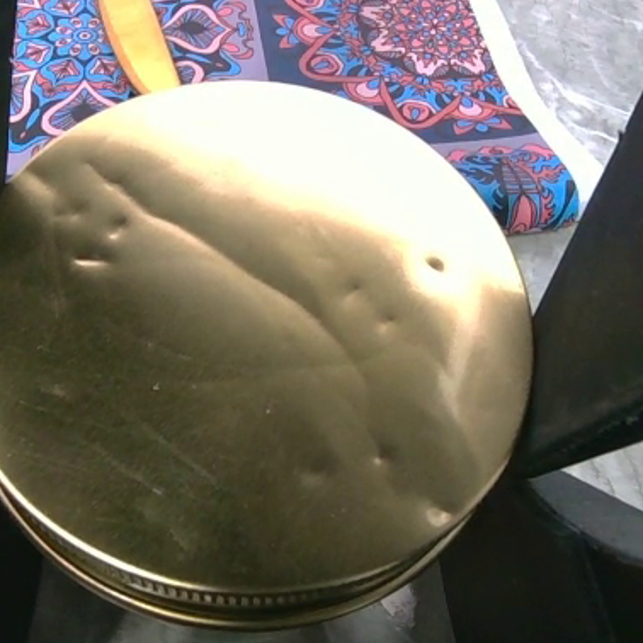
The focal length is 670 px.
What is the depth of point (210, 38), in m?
0.217
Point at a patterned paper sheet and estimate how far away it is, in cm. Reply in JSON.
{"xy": [369, 9], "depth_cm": 22.8}
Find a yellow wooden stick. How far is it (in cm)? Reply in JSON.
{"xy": [128, 12], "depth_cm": 21.5}
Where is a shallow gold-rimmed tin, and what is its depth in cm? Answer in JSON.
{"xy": [240, 320], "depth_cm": 8.8}
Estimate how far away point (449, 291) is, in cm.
9.3
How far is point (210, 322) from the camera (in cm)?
8.8
